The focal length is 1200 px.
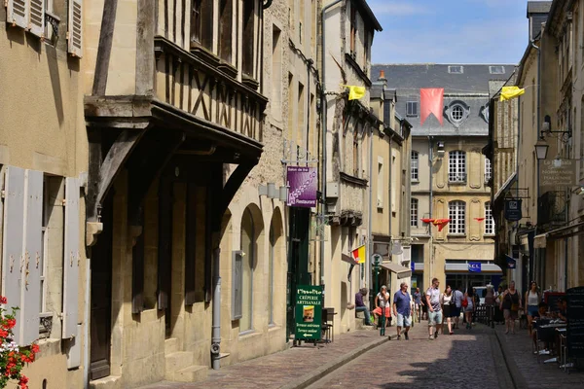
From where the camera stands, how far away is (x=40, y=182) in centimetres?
1192

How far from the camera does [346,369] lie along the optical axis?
72.5 ft

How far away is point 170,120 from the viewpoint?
14094 millimetres

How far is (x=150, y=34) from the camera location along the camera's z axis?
1367 centimetres

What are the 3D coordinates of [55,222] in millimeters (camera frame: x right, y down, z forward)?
(-2502, 294, 12750)

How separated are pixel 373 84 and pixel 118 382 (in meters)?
35.0

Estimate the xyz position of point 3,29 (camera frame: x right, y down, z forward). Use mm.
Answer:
(-2602, -1488, 10844)

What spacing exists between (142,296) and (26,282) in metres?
4.40

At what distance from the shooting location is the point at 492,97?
64375 mm

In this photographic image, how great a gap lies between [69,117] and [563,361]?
38.2 ft

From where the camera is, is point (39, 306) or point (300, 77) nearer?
point (39, 306)

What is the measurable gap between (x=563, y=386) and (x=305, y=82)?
42.2ft

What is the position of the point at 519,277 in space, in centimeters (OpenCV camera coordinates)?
(997, 365, 5275)

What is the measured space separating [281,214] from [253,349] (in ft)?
12.2

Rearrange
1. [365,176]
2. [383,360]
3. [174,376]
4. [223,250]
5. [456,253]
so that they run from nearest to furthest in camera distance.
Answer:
[174,376] < [223,250] < [383,360] < [365,176] < [456,253]

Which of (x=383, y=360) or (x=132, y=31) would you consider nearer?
(x=132, y=31)

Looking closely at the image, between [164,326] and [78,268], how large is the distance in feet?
13.7

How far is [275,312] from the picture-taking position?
25.3 m

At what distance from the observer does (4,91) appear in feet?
35.9

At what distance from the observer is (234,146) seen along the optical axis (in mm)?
17438

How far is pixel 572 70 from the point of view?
106 feet

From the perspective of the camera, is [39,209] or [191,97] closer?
[39,209]

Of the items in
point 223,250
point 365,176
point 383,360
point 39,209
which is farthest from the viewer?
point 365,176
